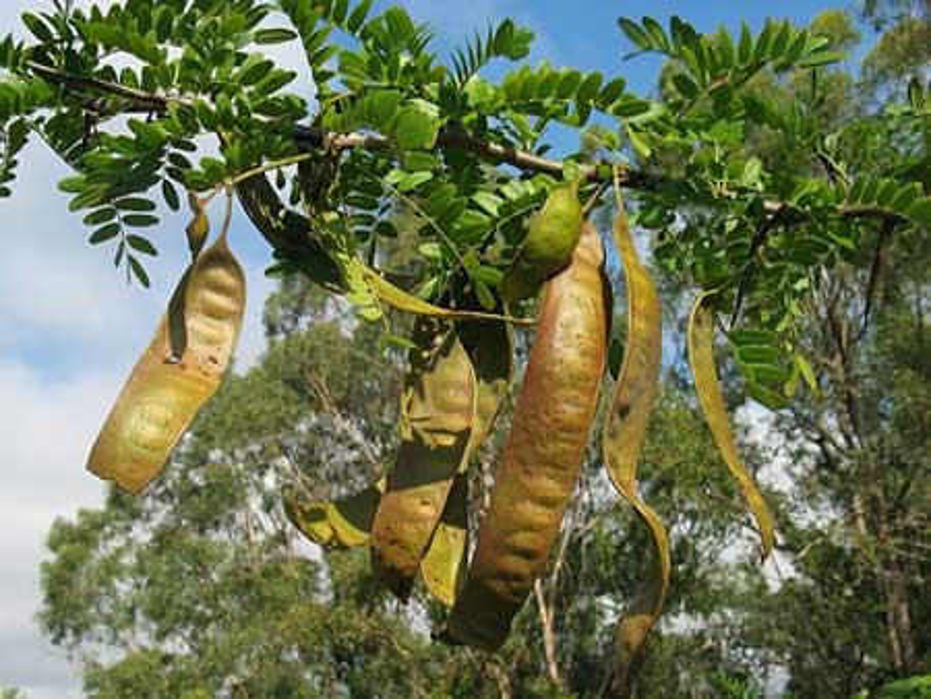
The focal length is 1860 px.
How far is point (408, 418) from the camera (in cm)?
103.3
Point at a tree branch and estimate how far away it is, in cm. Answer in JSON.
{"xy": [379, 141], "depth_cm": 106.7}
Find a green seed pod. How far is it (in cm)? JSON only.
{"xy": [541, 449], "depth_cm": 89.7}
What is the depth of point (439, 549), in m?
1.04
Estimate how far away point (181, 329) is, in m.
1.01
